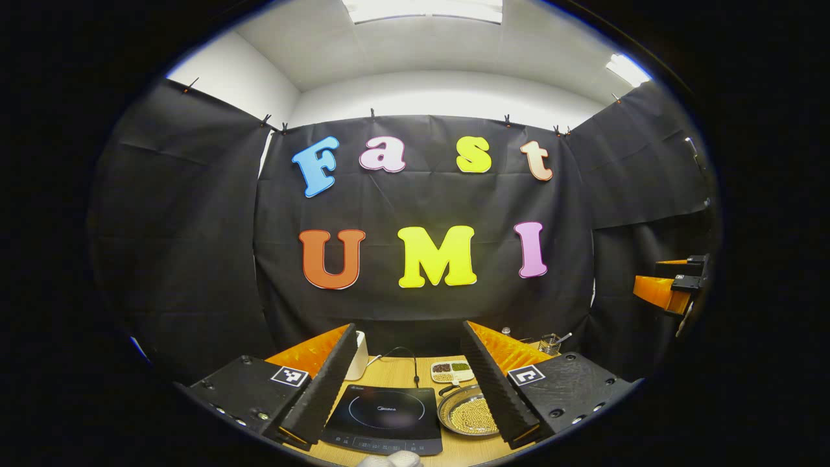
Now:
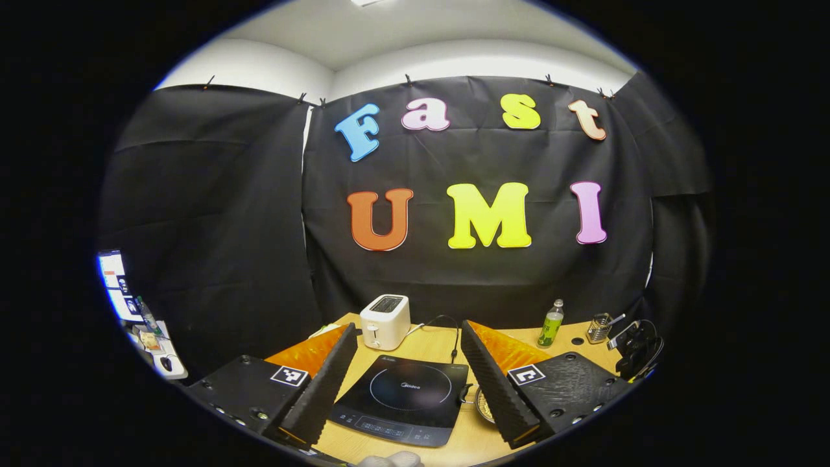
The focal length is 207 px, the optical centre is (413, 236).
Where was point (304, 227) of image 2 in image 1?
[255, 262]
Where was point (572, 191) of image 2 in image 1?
[516, 231]
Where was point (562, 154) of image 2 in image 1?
[508, 196]
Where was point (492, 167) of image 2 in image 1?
[442, 210]
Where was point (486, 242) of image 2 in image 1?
[435, 281]
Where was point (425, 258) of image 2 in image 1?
[376, 296]
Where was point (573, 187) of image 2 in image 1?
[517, 227]
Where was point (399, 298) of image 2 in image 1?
[356, 336]
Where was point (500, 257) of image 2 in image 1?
[448, 294]
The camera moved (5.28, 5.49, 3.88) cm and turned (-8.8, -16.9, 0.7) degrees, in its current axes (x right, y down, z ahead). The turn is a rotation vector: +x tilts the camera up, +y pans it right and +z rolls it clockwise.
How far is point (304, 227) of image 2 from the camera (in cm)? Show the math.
In image 1: (255, 262)
Lens distortion: too large to triangulate
Depth by eye: about 96.6 cm
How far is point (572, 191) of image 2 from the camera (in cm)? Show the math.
In image 1: (516, 231)
Lens distortion: too large to triangulate
Depth by eye: about 65.3 cm
